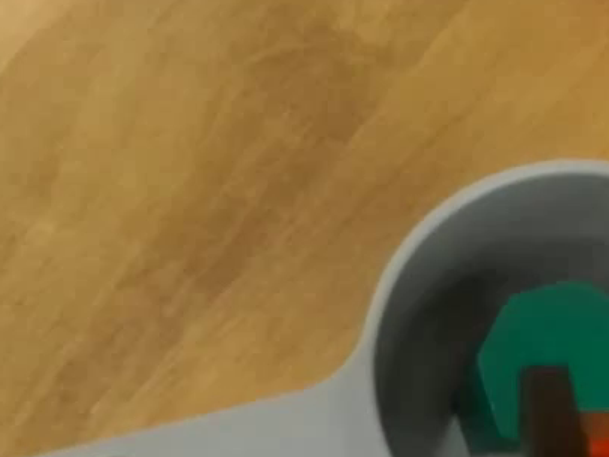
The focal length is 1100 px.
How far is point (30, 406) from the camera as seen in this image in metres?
0.254

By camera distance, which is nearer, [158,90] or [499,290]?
[499,290]

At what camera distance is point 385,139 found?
0.280 m

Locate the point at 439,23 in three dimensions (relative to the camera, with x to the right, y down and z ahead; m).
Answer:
(0.036, -0.054, 0.293)

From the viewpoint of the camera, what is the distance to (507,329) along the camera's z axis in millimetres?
214

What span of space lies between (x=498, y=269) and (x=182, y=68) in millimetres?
100

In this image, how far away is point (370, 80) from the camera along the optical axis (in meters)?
0.286

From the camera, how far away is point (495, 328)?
21.4cm

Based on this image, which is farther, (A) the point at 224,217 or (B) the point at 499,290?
(A) the point at 224,217

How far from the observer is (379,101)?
0.284 metres

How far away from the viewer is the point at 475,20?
0.964ft

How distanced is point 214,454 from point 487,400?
5.5 centimetres

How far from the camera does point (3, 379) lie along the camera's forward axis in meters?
0.256

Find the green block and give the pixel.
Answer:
(584, 335)

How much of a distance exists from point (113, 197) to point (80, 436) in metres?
0.058

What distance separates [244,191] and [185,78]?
0.034 meters

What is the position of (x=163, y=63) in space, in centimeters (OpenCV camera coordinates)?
(-3.4, -4.1, 28.8)

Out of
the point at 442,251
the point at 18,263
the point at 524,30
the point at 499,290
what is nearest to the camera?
the point at 442,251
